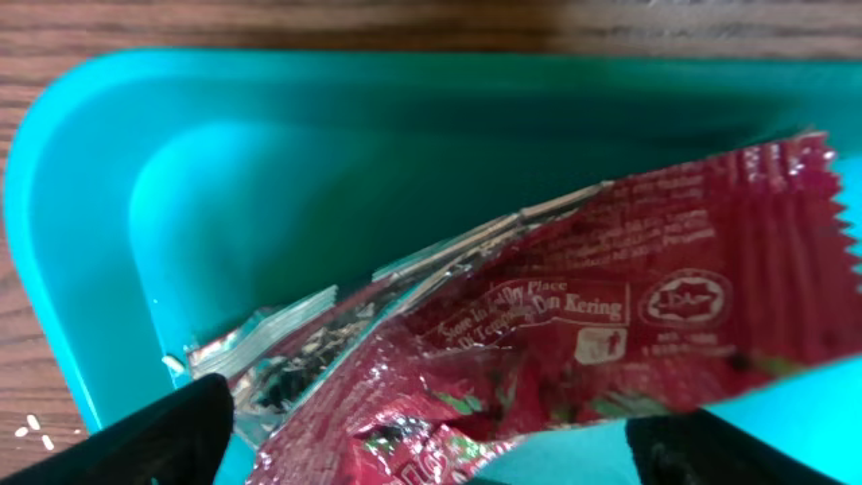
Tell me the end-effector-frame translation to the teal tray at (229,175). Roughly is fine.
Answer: Go 0.04m to the left, 0.04m up and 0.02m forward.
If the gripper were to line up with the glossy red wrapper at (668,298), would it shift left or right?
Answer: Looks like right.
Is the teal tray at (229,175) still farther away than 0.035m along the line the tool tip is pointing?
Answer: No.
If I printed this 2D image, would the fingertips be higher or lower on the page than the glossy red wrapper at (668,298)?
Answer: The fingertips are lower in the 2D image.
